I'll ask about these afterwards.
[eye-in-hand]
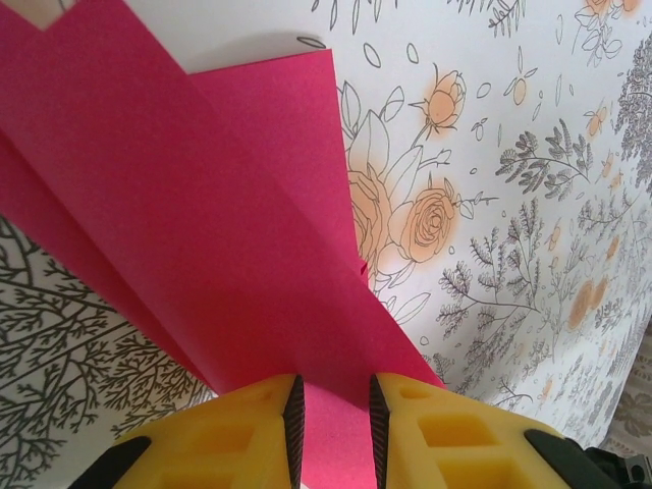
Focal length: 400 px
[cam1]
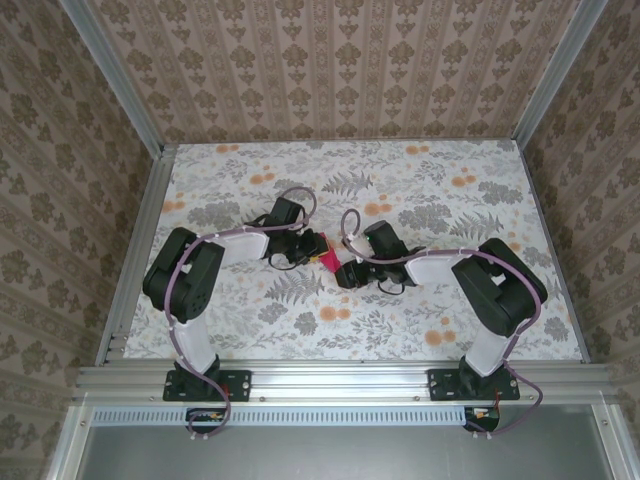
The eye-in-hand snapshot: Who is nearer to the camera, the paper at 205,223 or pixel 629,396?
the paper at 205,223

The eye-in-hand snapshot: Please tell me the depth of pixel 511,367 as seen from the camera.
approx. 23.0 centimeters

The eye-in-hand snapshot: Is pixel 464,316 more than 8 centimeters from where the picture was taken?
yep

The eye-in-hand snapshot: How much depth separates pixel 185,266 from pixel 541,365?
approx. 19.8 centimeters

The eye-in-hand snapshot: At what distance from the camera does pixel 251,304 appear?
approx. 7.5 centimeters

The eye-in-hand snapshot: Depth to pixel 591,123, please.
approx. 20.4 centimeters

